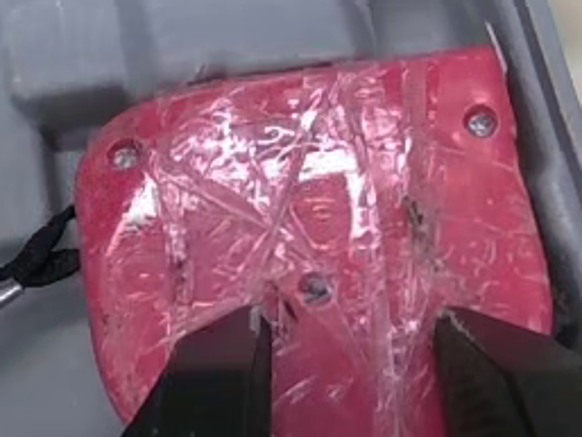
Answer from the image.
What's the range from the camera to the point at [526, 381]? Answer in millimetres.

76 millimetres

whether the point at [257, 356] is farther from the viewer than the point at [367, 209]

nope

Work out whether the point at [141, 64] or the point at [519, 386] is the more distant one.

the point at [141, 64]

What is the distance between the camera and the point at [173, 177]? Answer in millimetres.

110 millimetres

